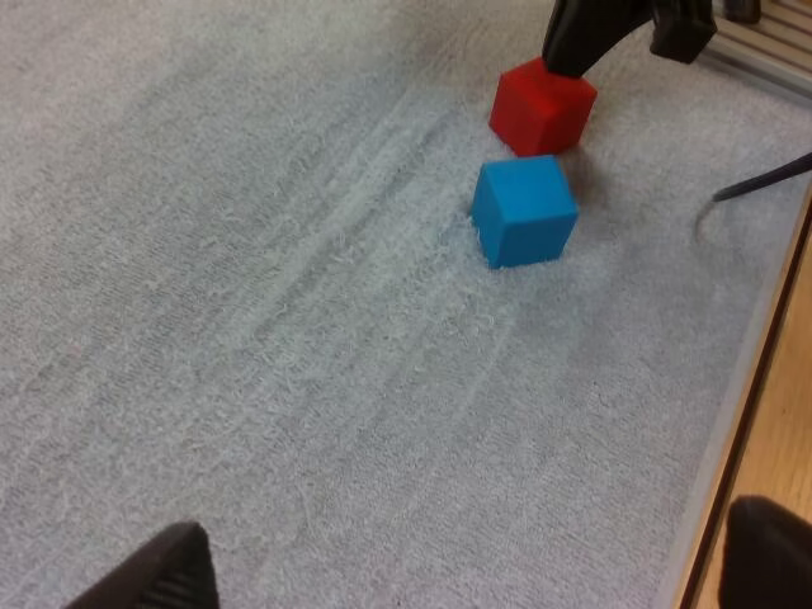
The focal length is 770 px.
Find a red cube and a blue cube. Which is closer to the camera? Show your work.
Red cube: pixel (542, 107), depth ≈ 41.2 cm
Blue cube: pixel (523, 209), depth ≈ 37.5 cm
Compare the depths: 37.5 < 41.2
Closer to the camera: blue cube
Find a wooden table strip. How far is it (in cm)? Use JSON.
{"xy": [774, 418], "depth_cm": 36.7}
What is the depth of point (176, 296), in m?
0.376
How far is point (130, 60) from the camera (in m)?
0.459
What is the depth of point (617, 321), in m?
0.387
